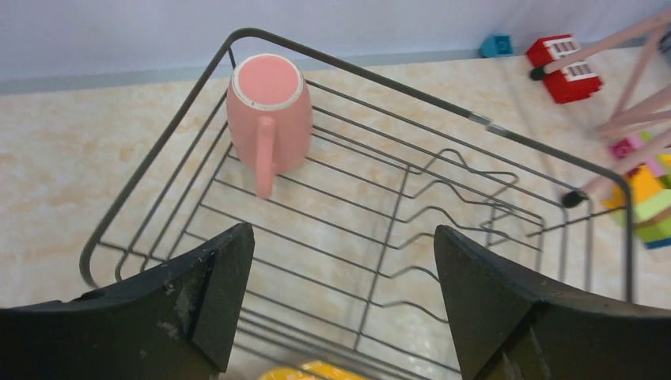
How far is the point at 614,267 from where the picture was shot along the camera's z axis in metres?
0.418

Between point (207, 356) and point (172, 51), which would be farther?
point (172, 51)

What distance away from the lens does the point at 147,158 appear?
0.324 meters

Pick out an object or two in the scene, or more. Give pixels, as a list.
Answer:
- rack [411, 93]

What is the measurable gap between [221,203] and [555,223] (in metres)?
0.403

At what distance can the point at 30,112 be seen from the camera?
36.9cm

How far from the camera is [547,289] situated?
3.11 inches

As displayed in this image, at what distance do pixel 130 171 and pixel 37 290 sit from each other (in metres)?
0.135

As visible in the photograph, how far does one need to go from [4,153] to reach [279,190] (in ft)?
0.926

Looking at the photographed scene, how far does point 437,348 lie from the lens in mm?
348

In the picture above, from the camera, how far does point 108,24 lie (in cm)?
35.9

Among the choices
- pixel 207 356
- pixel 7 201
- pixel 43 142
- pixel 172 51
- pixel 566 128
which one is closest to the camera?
pixel 207 356

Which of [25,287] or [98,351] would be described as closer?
[98,351]

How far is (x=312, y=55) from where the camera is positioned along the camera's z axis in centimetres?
33.5

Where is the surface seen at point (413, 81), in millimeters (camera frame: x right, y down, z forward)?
(101, -152, 475)

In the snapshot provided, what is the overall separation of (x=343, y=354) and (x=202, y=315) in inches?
10.62

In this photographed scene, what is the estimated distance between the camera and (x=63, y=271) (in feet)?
1.040

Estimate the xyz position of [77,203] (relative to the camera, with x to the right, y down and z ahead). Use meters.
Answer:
(-0.267, 0.013, 0.342)
